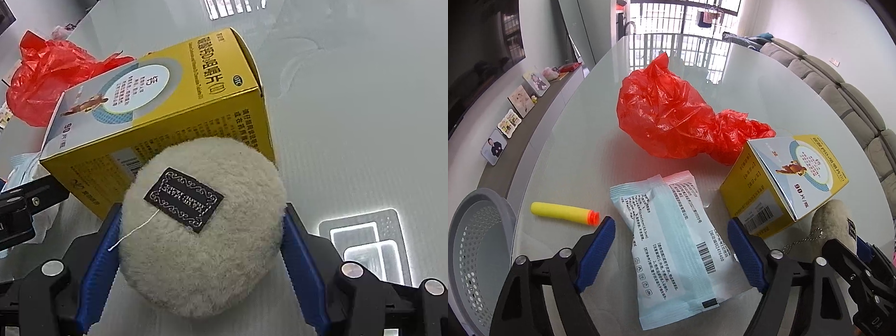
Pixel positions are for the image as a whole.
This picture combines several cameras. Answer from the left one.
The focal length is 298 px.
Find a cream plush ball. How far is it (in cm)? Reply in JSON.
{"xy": [201, 228], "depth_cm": 9.4}
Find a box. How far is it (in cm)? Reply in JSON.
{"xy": [162, 122], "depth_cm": 12.4}
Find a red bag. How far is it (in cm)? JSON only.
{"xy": [51, 83], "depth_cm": 21.1}
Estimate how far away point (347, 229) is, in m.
0.129
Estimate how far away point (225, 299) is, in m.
0.091
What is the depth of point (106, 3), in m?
0.558
